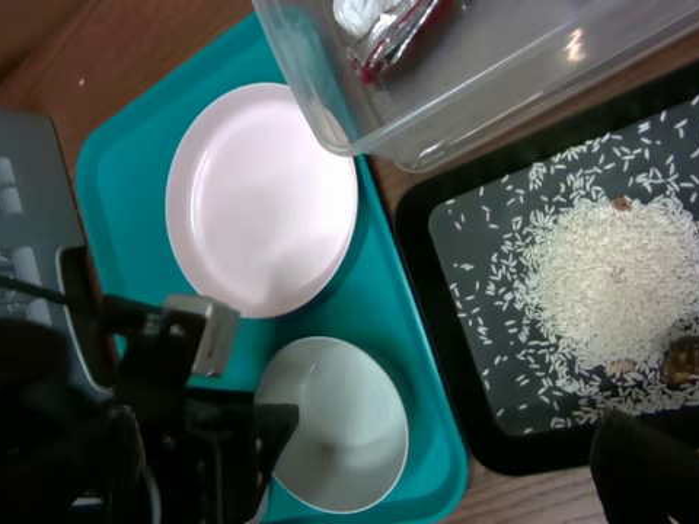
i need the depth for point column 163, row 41 45.7 cm
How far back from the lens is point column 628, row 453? 8.1 cm
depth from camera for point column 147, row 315 25.3 cm
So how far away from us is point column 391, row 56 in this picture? 30.3 cm
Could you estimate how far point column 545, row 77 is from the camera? 25.6 cm
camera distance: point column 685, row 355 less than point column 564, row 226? Yes
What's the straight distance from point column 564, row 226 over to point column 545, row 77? 9.1 cm
